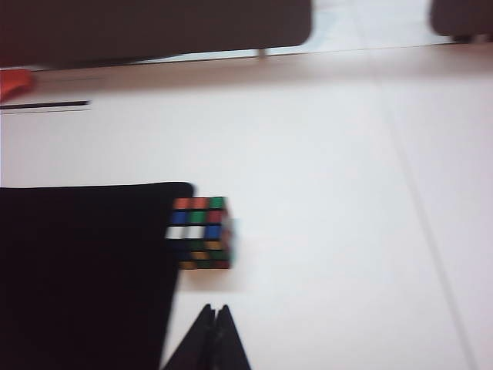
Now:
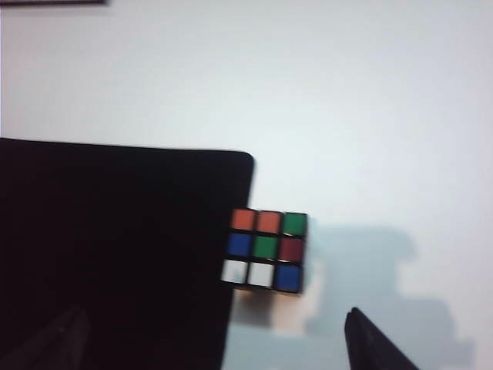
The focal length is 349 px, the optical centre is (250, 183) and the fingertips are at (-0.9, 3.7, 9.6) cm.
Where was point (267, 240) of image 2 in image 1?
[198, 213]
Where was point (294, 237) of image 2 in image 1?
[218, 210]
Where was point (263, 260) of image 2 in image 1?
[196, 224]
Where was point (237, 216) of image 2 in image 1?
[177, 202]
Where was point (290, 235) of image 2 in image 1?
[215, 208]
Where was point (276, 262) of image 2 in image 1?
[205, 224]
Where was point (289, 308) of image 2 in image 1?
[222, 277]
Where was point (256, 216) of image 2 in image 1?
[191, 200]
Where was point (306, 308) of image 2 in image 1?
[233, 275]
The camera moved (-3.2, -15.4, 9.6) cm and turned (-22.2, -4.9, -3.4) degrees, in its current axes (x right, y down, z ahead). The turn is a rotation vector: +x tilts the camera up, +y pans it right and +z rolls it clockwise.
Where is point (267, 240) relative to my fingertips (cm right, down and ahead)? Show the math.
In image 1: (198, 213)
Lens distortion: small
Corrected for the turn = (198, 213) rotated by (22.2, 4.9, 3.4) degrees = (229, 72)
Parallax in y = 72 − 240 = -168 px
Pixels from centre = 72 − 183 = -111 px
Depth = (focal length × move down − pixels from centre × move ahead) / parallax = (349 × (-15.4) − (-111) × 9.6) / (-168) = (-5374.6 − (-1065.6)) / (-168) = -4309 / (-168) = 25.6 cm
Right of the camera = (x − centre x) × depth / focal length = (267 − 250) × 25.6 / 349 = 1.2 cm
Down from the camera = (y − centre y) × depth / focal length = (240 − 183) × 25.6 / 349 = 4.2 cm
From the fingertips = (right, down, depth) − fingertips = (1.2, 4.2, 25.6) − (-0.9, 3.7, 9.6) = (2.1, 0.5, 16.0) cm
Is that point where the fingertips would close? no
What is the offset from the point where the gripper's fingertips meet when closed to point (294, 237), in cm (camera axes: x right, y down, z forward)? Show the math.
In image 1: (218, 210)
Lens distortion: small
Corrected for the turn = (218, 210) rotated by (22.2, 4.9, 3.4) degrees = (250, 70)
Parallax in y = 70 − 237 = -167 px
Pixels from centre = 70 − 183 = -113 px
Depth = (focal length × move down − pixels from centre × move ahead) / parallax = (349 × (-15.4) − (-113) × 9.6) / (-167) = (-5374.6 − (-1084.8)) / (-167) = -4289.8 / (-167) = 25.7 cm
Right of the camera = (x − centre x) × depth / focal length = (294 − 250) × 25.7 / 349 = 3.2 cm
Down from the camera = (y − centre y) × depth / focal length = (237 − 183) × 25.7 / 349 = 4.0 cm
From the fingertips = (right, down, depth) − fingertips = (3.2, 4.0, 25.7) − (-0.9, 3.7, 9.6) = (4.1, 0.3, 16.1) cm
Is that point where the fingertips would close? no
